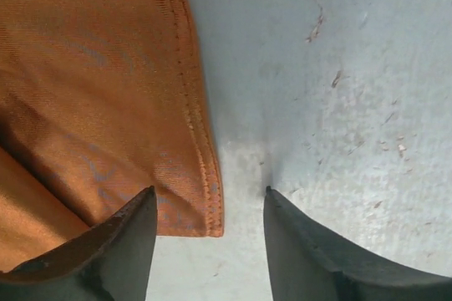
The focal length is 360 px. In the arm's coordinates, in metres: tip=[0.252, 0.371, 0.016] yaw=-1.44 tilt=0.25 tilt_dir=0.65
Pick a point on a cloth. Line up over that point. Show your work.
Cloth: pixel (32, 109)
Spot straight below the gripper: (210, 192)
Gap right in the picture ≈ -0.068 m
Gap up in the picture ≈ 0.036 m
Picture right, in the arm's axes = (cos(yaw), sin(yaw)) = (cos(-1.44), sin(-1.44)) = (0.130, -0.991)
Picture up, in the arm's axes = (-sin(yaw), cos(yaw)) = (0.991, 0.130)
Move = gap right · picture right + gap up · picture up = -0.068 · (0.130, -0.991) + 0.036 · (0.991, 0.130) = (0.027, 0.072) m
New position = tip + move = (0.252, 0.371) + (0.027, 0.072) = (0.279, 0.443) m
Length of the move = √(0.027² + 0.072²) = 0.077 m
Lined up before moving (within 0.02 m)? 0.077 ≥ 0.02, so no
